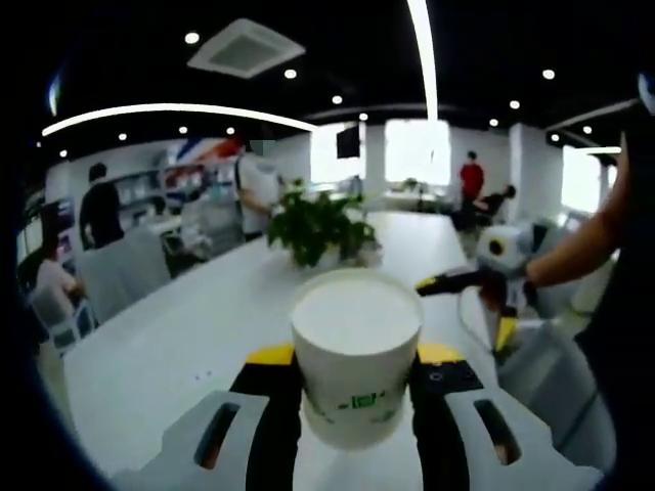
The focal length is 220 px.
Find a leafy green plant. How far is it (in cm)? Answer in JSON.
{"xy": [314, 225], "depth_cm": 68.1}
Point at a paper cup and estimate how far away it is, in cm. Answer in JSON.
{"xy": [355, 319], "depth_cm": 7.8}
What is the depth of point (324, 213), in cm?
72.9
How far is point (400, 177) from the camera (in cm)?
507.7
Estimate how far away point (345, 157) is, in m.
2.102
